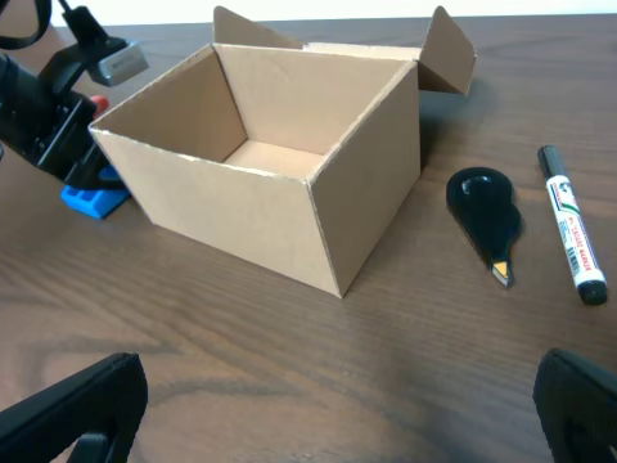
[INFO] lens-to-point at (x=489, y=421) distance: 8 inches
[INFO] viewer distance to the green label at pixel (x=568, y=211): 10 inches
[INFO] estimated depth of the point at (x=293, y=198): 9 inches
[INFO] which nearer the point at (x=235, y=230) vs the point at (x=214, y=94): the point at (x=235, y=230)
